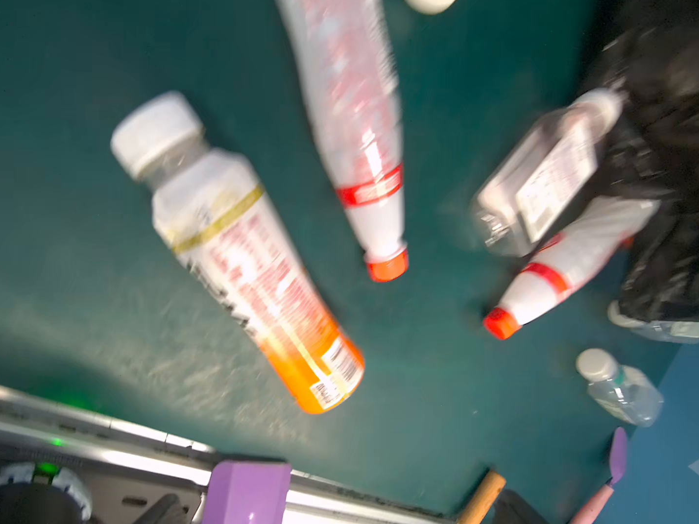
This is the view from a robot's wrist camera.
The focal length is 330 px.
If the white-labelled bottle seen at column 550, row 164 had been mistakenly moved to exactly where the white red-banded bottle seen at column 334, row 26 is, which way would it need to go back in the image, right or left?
Right
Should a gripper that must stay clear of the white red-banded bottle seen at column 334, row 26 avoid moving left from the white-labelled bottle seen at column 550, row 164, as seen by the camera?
Yes
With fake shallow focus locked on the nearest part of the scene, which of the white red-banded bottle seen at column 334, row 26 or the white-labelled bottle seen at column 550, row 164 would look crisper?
The white red-banded bottle
